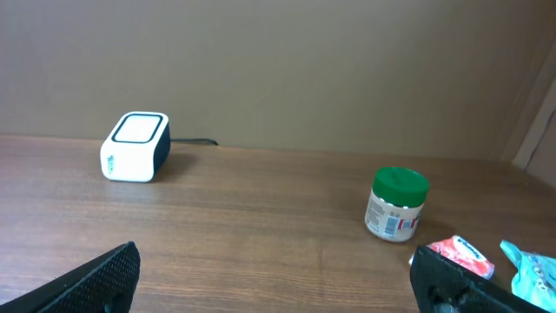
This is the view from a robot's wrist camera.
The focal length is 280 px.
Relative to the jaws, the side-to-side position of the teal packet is 0.272 m to the right.
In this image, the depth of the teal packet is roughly 0.296 m.
